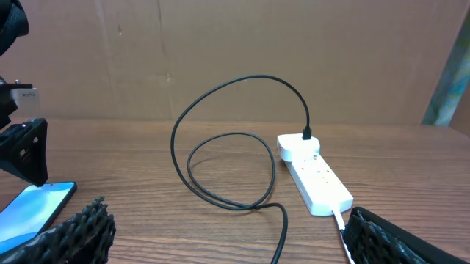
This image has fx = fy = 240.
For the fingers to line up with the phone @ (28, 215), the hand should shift 28.0 cm left.
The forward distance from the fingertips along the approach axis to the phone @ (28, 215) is 17.1 cm.
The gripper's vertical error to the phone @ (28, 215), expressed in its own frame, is 16.8 cm down.
